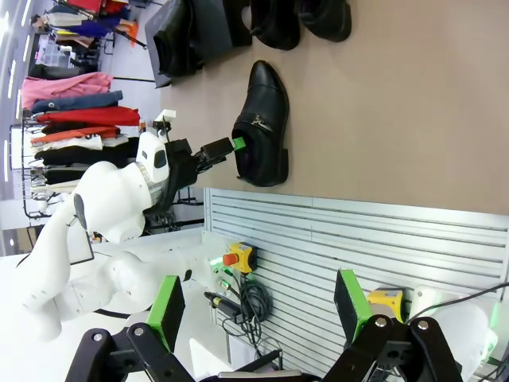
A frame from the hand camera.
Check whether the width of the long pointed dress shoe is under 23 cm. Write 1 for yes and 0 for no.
1
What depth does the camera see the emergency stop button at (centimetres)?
87.8 cm.
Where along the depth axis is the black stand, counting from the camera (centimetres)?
61.3 cm.
